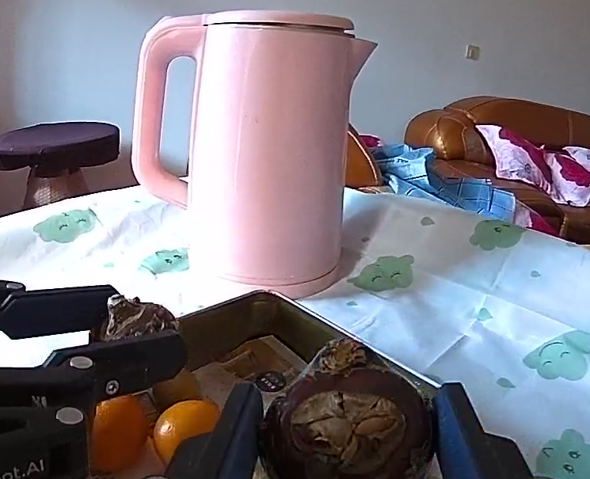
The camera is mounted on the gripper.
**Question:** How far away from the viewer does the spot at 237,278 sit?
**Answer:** About 39.7 centimeters

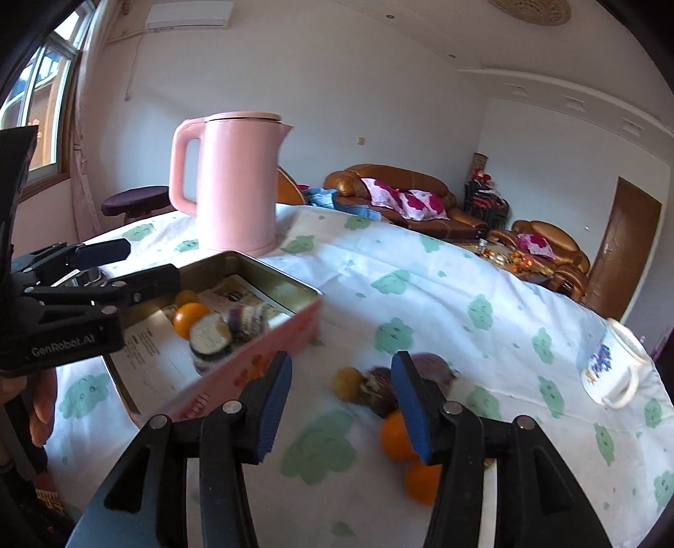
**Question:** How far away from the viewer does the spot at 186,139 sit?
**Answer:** About 30.5 centimeters

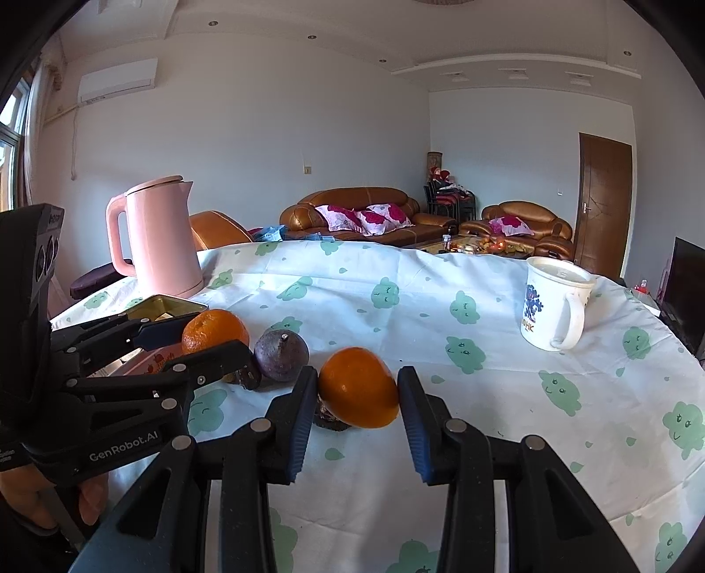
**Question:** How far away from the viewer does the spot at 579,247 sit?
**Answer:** About 286.5 centimeters

